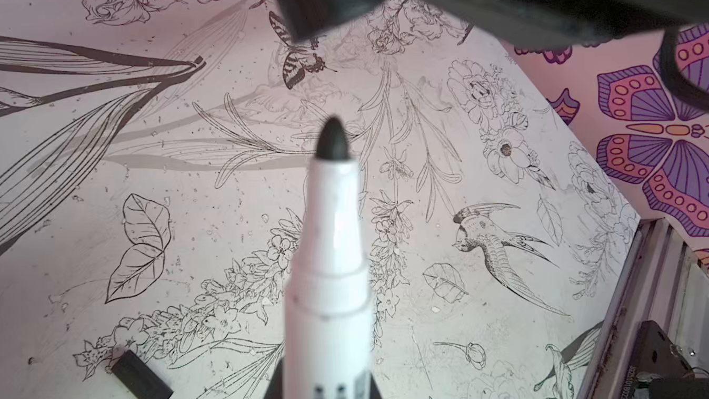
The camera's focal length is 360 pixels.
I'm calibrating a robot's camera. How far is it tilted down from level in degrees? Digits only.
52
